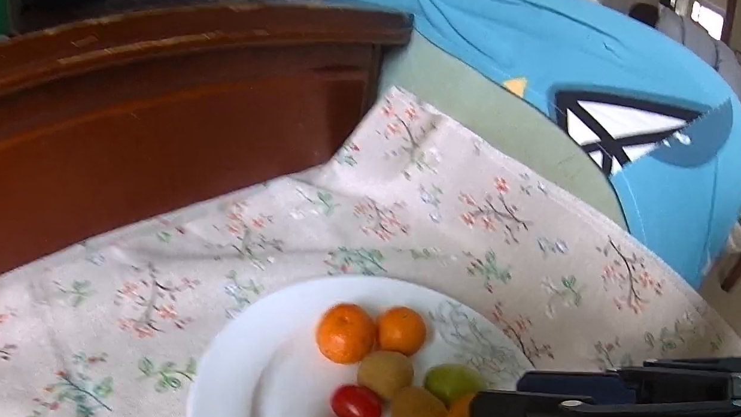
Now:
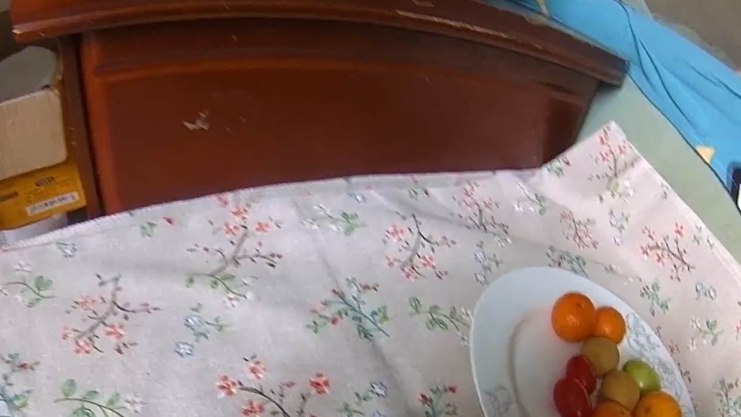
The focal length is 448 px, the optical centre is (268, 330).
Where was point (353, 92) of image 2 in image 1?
[52, 157]
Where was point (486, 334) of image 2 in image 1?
[215, 386]
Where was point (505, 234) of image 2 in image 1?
[274, 252]
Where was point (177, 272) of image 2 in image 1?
out of view
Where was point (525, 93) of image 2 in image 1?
[273, 88]
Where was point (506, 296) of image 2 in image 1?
[252, 331]
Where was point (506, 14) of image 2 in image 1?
[202, 12]
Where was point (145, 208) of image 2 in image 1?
out of view
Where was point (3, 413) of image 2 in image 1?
out of view
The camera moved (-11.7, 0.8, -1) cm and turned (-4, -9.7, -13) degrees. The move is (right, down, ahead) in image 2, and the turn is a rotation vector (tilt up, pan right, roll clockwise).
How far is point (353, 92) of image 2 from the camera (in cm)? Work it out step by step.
Match in image 1: (52, 157)
Lens distortion: too large to triangulate
Depth ≈ 25.3 cm
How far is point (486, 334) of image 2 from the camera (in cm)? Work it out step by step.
Match in image 1: (215, 386)
Lens distortion: too large to triangulate
Depth ≈ 23.3 cm
